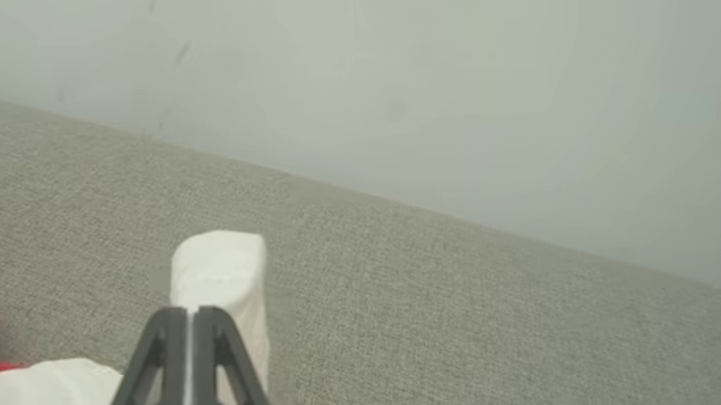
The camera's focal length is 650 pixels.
The distance between the lens and the spot at 216,187 is 347 mm.
The image puts the spot at 69,310 at a depth of 232 mm.
The depth of the spot at 678,87 minus the depth of the spot at 555,378 comes out to 216 mm.
Between the spot at 69,310 and the spot at 678,87, the distance is 433 mm.
The image puts the spot at 341,229 at a depth of 340 mm.
The direct distance between the spot at 555,378 and the spot at 341,229 works out to 121 mm.
The Euclidean distance from the spot at 190,46 to the spot at 216,187 measures 221 mm.
